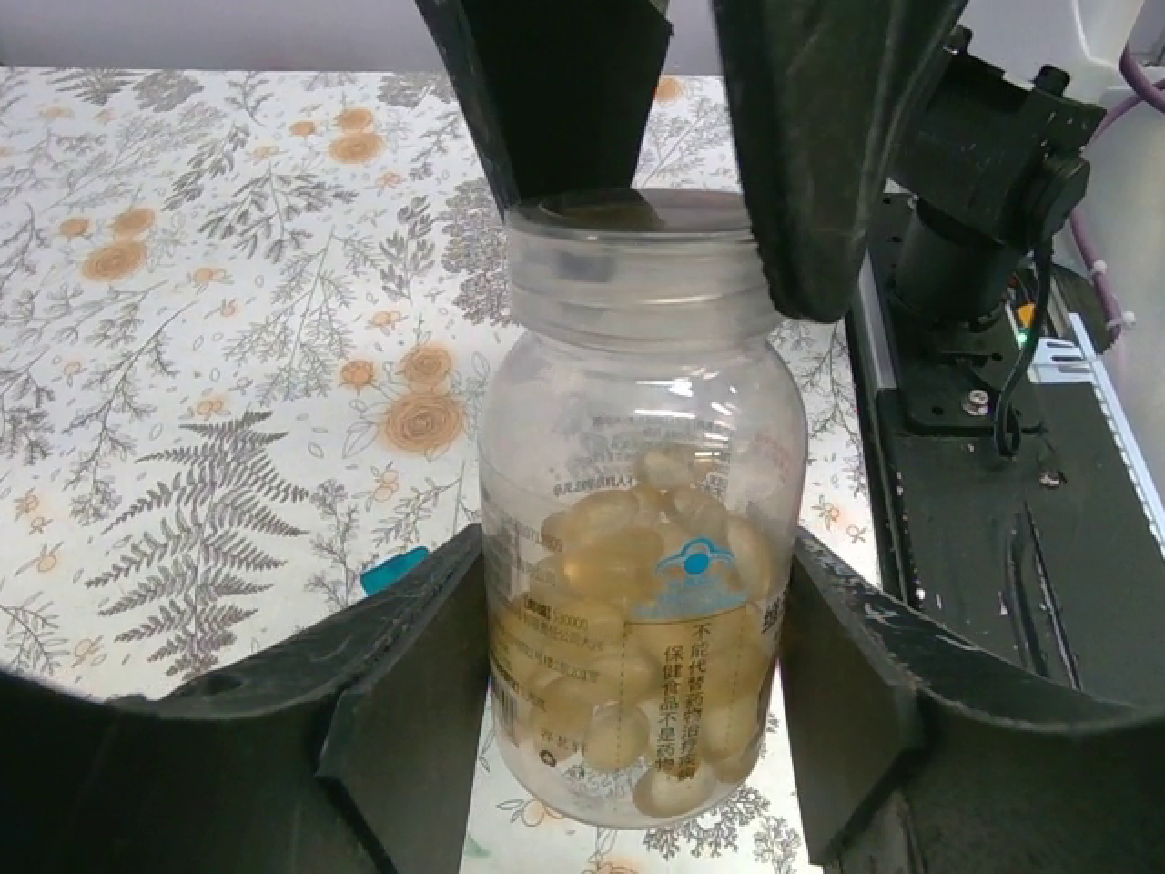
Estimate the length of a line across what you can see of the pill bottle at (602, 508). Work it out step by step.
Physical size ≈ 4.6 cm
Opposite edges: (483, 508), (798, 508)
Size in pixels = 798 - 483 = 315 px
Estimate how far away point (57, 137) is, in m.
0.597
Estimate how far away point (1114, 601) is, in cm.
35.1
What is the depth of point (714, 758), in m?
0.122
